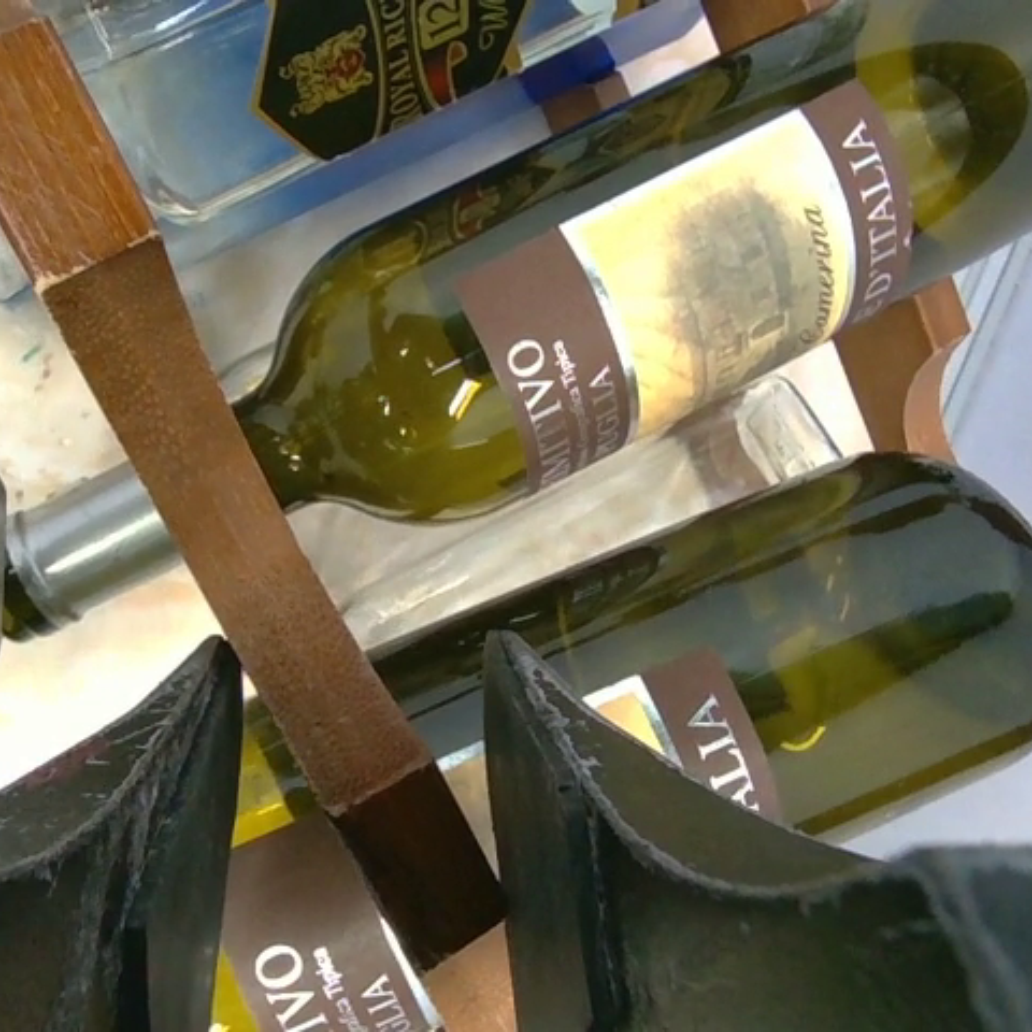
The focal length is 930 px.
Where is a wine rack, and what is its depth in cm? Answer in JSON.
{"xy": [48, 181], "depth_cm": 10.8}
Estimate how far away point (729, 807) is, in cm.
8.0
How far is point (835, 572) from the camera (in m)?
0.173
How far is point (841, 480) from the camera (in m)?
0.189
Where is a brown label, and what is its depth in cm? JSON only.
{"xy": [529, 299], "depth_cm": 15.8}
